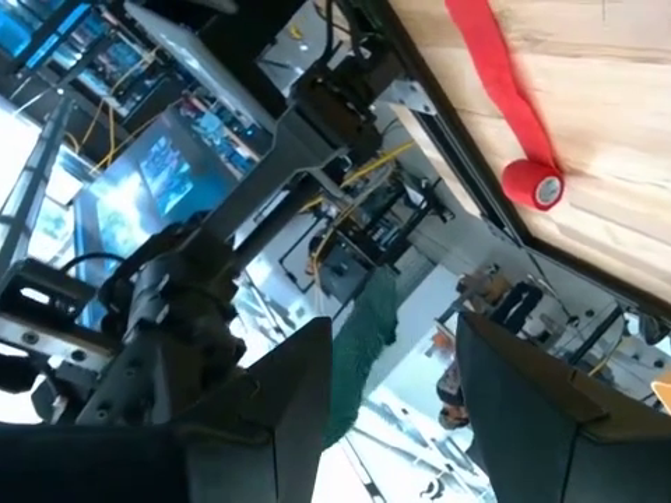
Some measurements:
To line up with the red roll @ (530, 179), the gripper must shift right.
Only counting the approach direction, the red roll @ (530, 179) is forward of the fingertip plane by 0.379 m.
